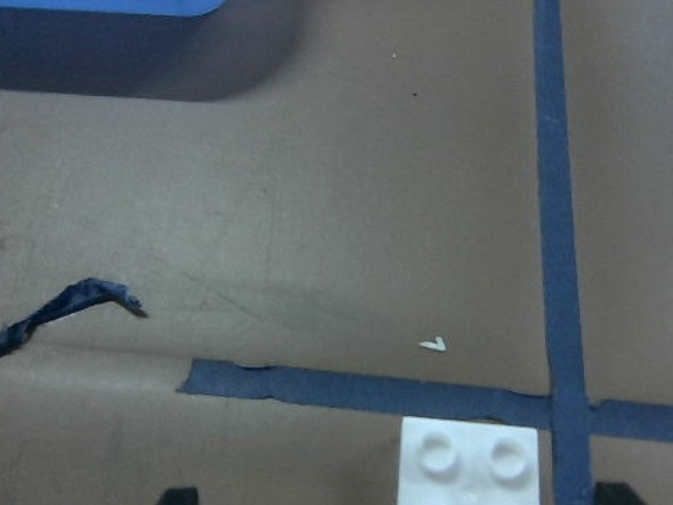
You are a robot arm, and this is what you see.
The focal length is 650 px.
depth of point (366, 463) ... 0.17 m.
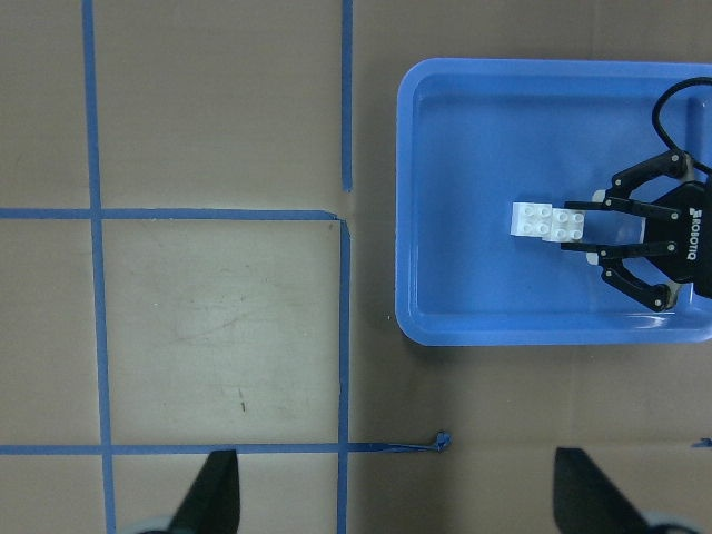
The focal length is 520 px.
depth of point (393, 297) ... 0.52 m.
